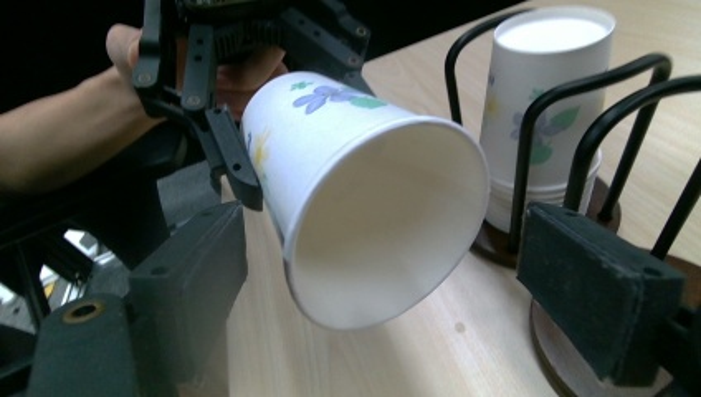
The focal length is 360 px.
Give the depth of the point at 250,76 relative to the camera. Use metres. Roughly is fine. Answer: 0.20
When you look at this picture and think about how far things are from the camera, which would you say is nearer, the point at 184,291 or the point at 121,88? Answer: point at 184,291
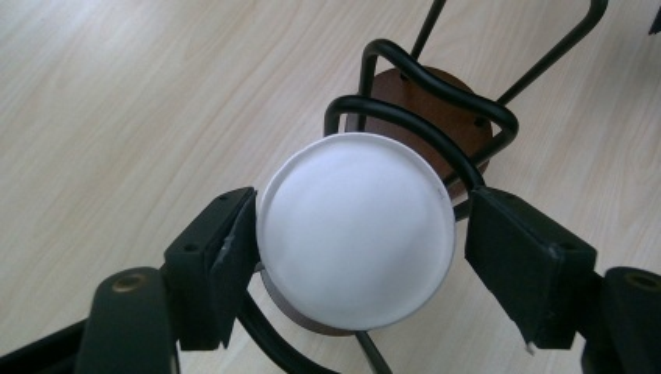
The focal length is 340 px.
Give the depth of the point at 484,214 relative to the camera. Use metres. Roughly is fine. Answer: 0.09
When you look at this picture and think about how far things are from the camera, which would you say is nearer, the point at 184,130 or the point at 323,292? Answer: point at 323,292
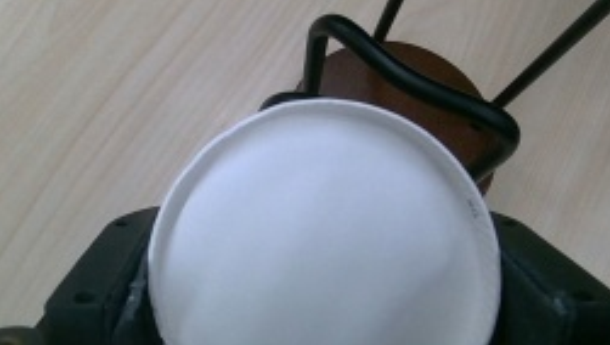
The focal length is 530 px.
Give the depth of the point at 394,173 relative to the camera. Use metres. Roughly is fine. Answer: 0.08
When you look at this picture and think about how far things are from the camera, which would you say is nearer, the point at 205,95 or the point at 433,278? Answer: point at 433,278
